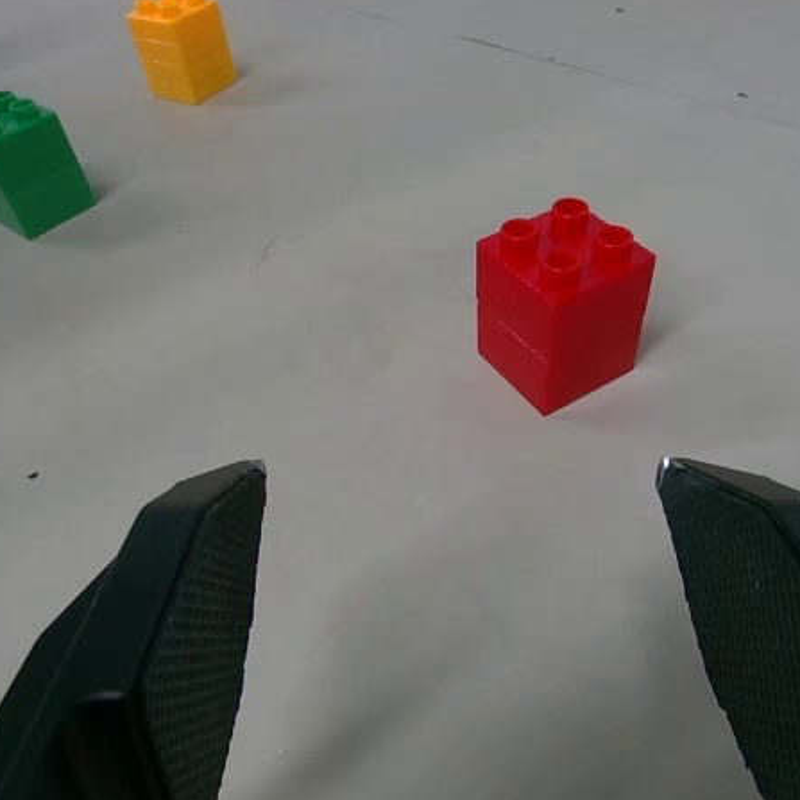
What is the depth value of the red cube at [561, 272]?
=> 16.0cm
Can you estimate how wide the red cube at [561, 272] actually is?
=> 5.0cm
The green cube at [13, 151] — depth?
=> 24.7cm
